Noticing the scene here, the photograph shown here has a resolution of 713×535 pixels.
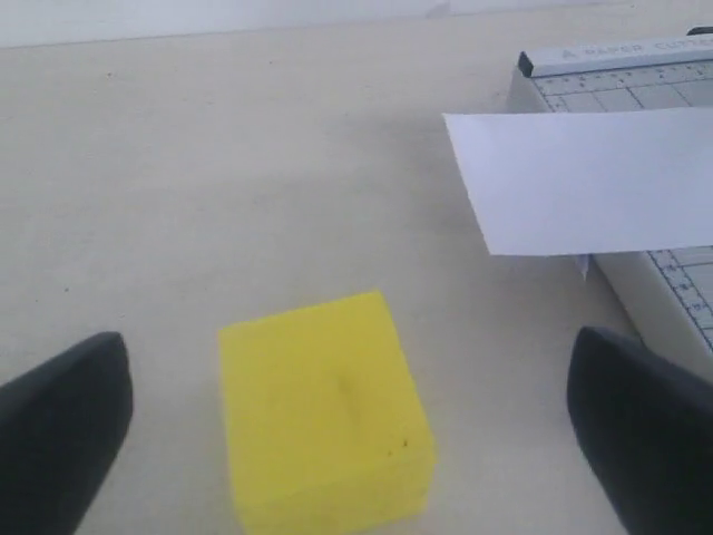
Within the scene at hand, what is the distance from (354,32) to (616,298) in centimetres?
30.3

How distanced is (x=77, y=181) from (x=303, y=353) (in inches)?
9.06

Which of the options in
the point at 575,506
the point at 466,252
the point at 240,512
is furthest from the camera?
the point at 466,252

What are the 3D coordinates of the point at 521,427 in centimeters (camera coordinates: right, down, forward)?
(7.0, 7.7, 22.9)

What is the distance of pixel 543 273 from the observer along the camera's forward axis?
28.3 centimetres

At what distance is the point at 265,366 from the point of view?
18.4 centimetres

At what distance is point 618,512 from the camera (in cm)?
10.4

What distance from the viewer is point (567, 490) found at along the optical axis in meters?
0.212

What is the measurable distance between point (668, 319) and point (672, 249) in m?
0.030

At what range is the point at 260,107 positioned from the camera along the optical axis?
38.9 cm

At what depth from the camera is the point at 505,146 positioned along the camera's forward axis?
289 millimetres

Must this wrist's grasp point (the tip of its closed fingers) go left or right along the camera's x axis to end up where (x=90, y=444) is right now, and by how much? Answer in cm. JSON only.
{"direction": "left", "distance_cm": 5.0}

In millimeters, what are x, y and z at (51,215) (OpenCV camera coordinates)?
(-175, -16, 321)

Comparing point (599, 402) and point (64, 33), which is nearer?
point (599, 402)

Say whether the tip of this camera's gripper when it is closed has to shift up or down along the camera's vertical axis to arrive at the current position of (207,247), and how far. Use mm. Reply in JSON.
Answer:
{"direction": "up", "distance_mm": 29}

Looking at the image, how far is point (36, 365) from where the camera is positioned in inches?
10.02

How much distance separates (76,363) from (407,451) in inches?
3.96

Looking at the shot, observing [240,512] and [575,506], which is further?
[575,506]

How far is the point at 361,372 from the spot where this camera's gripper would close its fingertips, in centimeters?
6.2

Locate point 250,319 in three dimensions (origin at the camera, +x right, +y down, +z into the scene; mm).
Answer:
(-51, 37, 268)

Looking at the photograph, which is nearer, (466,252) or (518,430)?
(518,430)

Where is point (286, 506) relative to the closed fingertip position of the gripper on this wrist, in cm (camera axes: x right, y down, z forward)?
(-2.1, 4.4, 4.0)

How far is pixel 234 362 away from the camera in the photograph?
186mm

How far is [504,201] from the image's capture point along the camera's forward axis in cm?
26.1

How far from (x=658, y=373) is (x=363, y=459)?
93 millimetres

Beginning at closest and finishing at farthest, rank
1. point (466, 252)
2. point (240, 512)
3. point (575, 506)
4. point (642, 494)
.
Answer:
point (642, 494) → point (240, 512) → point (575, 506) → point (466, 252)

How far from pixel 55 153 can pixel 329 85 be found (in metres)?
0.191
